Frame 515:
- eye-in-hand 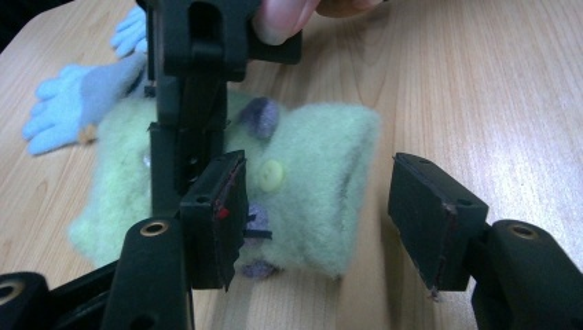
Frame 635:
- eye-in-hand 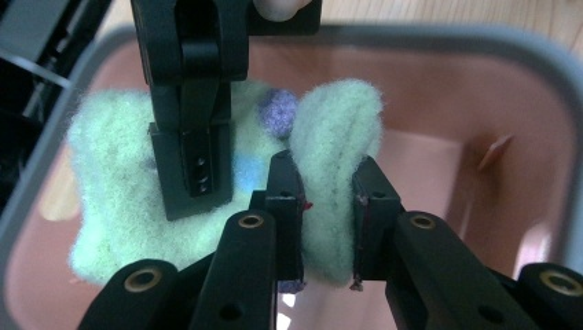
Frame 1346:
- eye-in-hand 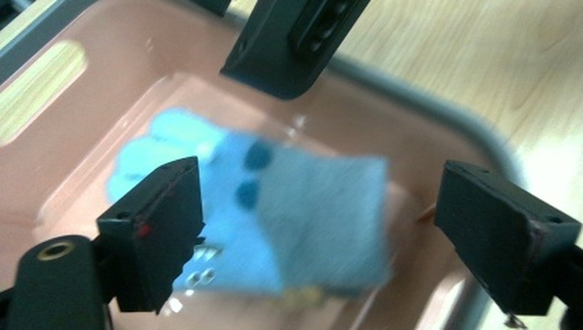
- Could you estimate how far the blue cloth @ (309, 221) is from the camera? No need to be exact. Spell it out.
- thirteen centimetres
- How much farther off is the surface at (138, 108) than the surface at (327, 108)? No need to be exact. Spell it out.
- seven centimetres
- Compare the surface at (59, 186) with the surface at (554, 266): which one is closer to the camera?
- the surface at (554, 266)
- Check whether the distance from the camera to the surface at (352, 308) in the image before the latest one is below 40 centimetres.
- yes
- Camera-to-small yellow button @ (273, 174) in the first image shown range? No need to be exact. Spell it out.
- ten centimetres
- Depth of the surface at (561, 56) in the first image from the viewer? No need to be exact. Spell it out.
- twelve centimetres
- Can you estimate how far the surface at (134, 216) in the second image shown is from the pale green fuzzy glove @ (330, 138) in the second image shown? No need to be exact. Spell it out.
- seven centimetres
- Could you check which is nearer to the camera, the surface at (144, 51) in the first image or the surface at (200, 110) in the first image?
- the surface at (200, 110) in the first image
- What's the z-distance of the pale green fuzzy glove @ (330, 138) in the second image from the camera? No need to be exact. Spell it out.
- nine centimetres
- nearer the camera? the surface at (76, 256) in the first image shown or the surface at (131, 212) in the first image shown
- the surface at (131, 212) in the first image shown
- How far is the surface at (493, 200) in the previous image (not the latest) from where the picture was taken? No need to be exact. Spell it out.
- fifteen centimetres
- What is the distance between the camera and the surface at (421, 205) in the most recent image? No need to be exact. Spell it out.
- nineteen centimetres
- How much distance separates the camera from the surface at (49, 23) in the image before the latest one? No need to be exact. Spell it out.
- one hundred forty-four centimetres
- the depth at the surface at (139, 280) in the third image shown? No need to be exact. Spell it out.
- seven centimetres
